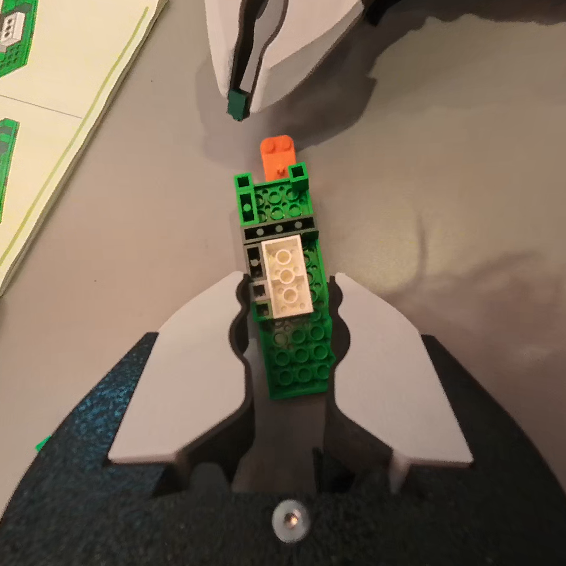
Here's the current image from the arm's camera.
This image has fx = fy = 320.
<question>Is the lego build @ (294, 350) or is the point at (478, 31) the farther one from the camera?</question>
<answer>The point at (478, 31) is farther.</answer>
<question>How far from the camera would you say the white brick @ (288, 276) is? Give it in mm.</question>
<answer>134 mm.</answer>
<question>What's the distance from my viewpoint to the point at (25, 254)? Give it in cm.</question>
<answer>Depth: 16.3 cm.</answer>
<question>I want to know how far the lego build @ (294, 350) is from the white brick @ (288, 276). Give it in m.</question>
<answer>0.031 m</answer>
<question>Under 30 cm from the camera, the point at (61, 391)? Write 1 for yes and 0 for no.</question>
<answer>1</answer>
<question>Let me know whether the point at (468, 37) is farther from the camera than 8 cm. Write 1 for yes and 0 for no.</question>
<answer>1</answer>
